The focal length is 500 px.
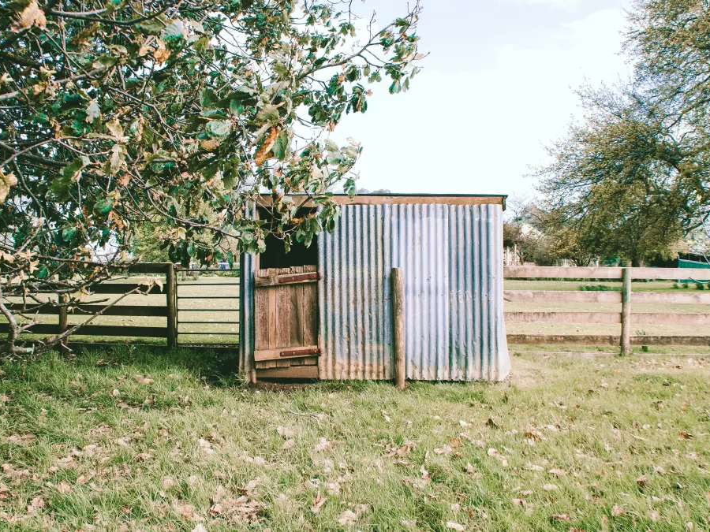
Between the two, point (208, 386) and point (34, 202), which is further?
point (208, 386)

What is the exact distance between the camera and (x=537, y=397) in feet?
18.4

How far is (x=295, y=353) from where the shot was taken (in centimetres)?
642

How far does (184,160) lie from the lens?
312 centimetres

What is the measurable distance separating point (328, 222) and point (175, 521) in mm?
2241

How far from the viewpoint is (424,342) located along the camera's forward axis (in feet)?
21.1

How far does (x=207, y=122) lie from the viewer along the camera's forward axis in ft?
7.89

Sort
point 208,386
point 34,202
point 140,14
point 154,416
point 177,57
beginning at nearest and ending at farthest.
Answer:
1. point 140,14
2. point 177,57
3. point 34,202
4. point 154,416
5. point 208,386

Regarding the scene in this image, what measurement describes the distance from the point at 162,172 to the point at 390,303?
3.81 m

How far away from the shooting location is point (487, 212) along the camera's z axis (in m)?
6.42

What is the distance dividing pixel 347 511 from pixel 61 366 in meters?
5.10

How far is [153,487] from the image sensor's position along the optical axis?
3.67 metres

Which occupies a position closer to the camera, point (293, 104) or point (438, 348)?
point (293, 104)

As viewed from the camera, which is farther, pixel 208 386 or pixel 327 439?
pixel 208 386

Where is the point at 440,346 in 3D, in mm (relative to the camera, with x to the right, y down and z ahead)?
(1122, 1050, 6416)

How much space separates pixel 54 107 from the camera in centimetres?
269

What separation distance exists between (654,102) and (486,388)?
619 inches

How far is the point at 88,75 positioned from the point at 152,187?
75 cm

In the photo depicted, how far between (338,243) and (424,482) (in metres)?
3.48

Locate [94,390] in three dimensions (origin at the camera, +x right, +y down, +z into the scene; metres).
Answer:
(-3.08, 1.48, 6.01)

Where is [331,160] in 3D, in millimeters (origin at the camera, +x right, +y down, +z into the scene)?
(-156, -722, 3393)

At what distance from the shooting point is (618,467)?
384 centimetres

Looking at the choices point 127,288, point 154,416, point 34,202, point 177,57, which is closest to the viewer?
point 177,57
